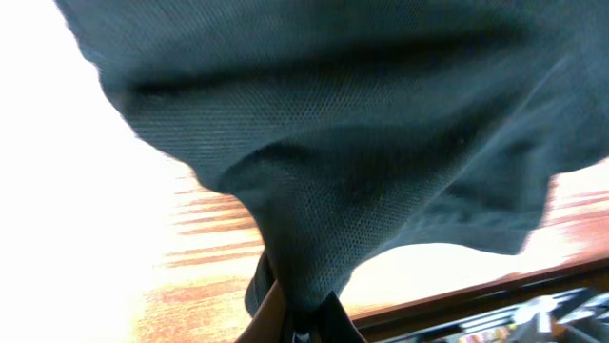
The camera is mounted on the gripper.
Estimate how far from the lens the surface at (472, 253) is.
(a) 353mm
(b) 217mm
b
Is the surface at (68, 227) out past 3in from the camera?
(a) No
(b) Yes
b
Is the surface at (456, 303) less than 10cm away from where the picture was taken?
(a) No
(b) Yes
a
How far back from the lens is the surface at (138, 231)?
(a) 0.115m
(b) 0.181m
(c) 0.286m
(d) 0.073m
a
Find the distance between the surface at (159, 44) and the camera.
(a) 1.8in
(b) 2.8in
b
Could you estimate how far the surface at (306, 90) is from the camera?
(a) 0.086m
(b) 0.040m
a
